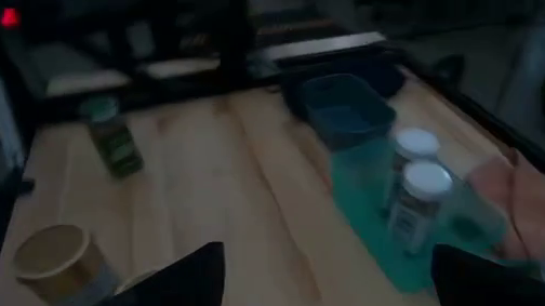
Suppose a calibration error shifted a marker from the white-lidded jar at (426, 178) to the green-lidded jar at (100, 109). In which direction is the shift, left or right?
left

To crop this photo so the white-lidded jar at (426, 178) is cut out but the green-lidded jar at (100, 109) stays in, which side should be trimmed: right or left?
right

If you spun the picture half a turn, which of the white-lidded jar at (426, 178) or the green-lidded jar at (100, 109) would sit lower in the frame?
the green-lidded jar

